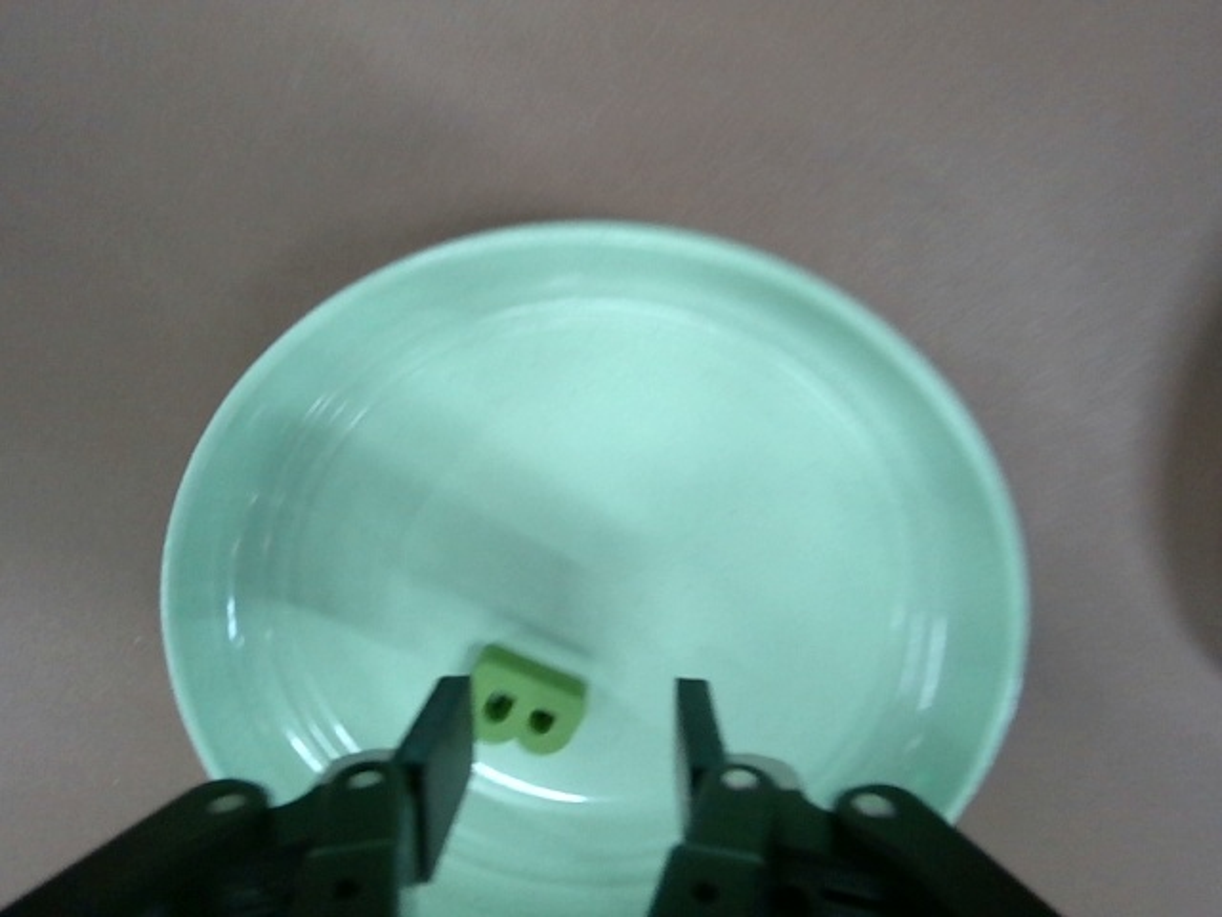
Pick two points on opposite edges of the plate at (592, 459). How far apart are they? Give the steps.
True size ≈ 19.1 cm
Edge pixels: (173, 692), (986, 445)
Size in pixels = √((986 − 173)² + (692 − 445)²) = 850 px
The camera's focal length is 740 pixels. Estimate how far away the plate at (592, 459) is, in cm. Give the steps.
Depth = focal length × true size ÷ size in pixels = 740 × 19.1 ÷ 850 = 16.6 cm
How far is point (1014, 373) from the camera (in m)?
0.174
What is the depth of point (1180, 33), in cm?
15.2
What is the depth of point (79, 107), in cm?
15.9
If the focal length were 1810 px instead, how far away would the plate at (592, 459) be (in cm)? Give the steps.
Depth = focal length × true size ÷ size in pixels = 1810 × 19.1 ÷ 850 = 40.7 cm
